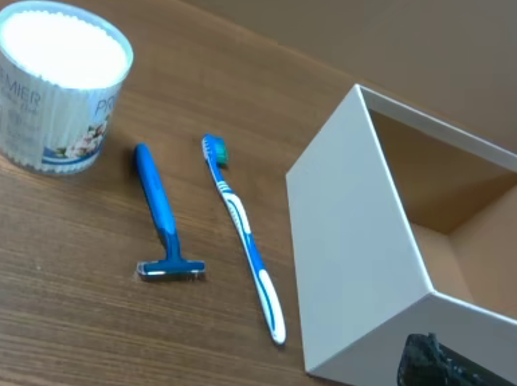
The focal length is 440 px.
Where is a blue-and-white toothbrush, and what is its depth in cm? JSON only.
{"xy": [211, 142], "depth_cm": 36.6}
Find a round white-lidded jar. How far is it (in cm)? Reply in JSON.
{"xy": [65, 52], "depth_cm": 25.3}
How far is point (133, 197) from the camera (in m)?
0.30
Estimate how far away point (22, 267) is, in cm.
23.9
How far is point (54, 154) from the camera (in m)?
0.28
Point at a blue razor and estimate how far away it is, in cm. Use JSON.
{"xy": [172, 268], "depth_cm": 26.8}
